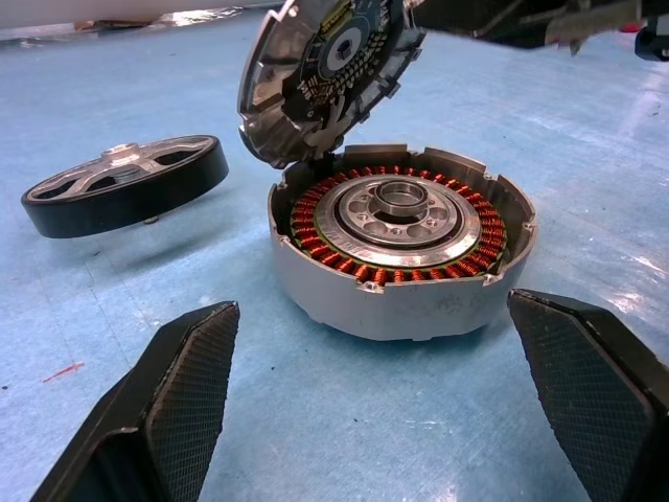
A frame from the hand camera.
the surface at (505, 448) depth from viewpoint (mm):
110
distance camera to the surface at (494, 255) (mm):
134
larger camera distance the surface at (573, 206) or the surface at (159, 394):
surface at (573, 206)
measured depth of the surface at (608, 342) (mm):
70
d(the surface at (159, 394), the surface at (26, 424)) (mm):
82
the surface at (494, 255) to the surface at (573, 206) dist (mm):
105
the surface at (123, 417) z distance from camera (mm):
62
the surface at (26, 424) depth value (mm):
115
